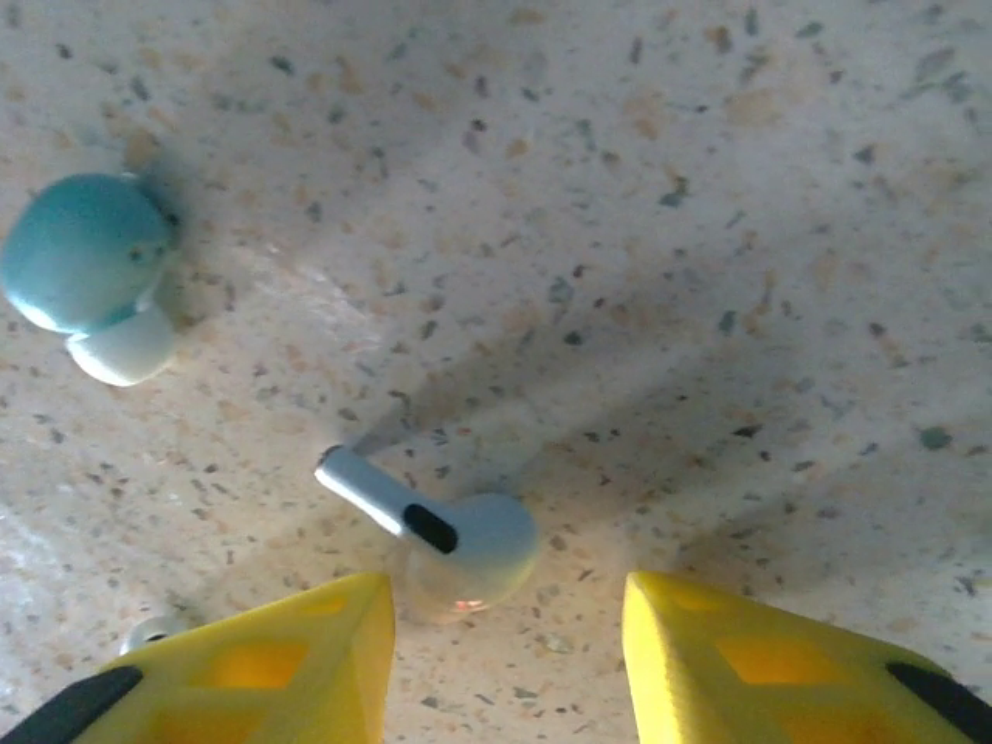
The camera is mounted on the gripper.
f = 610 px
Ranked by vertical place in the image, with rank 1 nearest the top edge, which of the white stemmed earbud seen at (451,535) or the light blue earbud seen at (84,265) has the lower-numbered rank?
the light blue earbud
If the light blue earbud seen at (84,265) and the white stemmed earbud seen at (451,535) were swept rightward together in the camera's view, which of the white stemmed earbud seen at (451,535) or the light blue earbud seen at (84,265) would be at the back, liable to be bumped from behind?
the light blue earbud
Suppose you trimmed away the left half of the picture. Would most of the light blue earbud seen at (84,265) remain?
no
